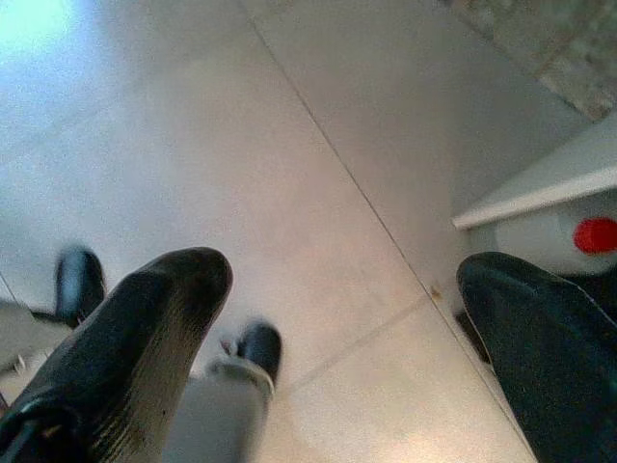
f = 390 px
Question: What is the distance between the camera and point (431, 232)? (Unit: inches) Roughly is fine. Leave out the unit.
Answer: 27

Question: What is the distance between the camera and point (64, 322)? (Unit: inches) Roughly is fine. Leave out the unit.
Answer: 22

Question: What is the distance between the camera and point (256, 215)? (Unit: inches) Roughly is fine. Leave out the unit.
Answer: 26

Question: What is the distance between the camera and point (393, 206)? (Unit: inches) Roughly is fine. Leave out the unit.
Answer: 27

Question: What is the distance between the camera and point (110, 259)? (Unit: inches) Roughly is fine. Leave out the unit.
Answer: 25

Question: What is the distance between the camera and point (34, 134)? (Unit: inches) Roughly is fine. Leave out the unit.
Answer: 26

